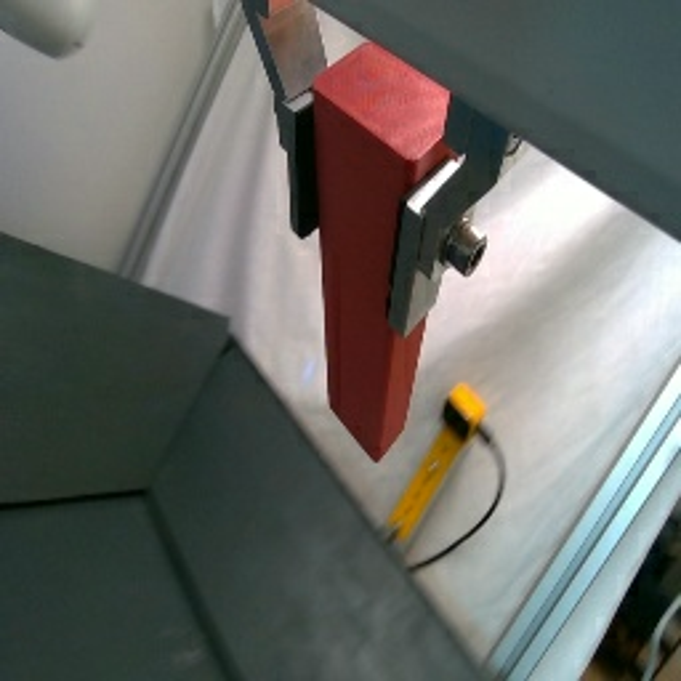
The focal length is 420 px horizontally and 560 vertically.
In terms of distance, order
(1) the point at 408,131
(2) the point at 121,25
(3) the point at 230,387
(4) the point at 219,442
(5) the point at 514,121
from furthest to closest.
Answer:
(2) the point at 121,25 > (3) the point at 230,387 > (4) the point at 219,442 > (1) the point at 408,131 > (5) the point at 514,121

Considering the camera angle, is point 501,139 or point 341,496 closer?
point 501,139

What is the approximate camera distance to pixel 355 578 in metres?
0.49

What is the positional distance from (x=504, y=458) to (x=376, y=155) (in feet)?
1.69

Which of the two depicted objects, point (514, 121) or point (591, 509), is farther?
point (591, 509)

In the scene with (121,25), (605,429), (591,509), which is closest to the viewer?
(591,509)

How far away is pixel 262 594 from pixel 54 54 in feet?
1.78

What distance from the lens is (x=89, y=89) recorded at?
0.80m

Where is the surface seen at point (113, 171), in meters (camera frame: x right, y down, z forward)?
(-0.476, -0.280, 0.896)

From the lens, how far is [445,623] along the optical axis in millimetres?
472

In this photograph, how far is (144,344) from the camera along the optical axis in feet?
1.82

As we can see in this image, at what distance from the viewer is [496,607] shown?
0.53 m

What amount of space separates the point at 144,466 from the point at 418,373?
38.8cm

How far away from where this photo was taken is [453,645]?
0.46 metres

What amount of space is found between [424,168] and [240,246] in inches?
29.86

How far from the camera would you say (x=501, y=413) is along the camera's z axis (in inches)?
22.03

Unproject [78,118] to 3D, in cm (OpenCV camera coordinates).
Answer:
(-50.0, -33.3, 81.2)

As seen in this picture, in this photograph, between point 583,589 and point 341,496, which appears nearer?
point 583,589

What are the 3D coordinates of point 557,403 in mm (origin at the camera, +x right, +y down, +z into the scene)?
(288, 57, 530)

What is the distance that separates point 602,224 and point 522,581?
14.11 inches

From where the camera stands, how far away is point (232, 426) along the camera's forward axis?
0.60 meters

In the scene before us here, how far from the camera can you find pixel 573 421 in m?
0.52

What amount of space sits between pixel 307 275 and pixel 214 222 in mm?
265
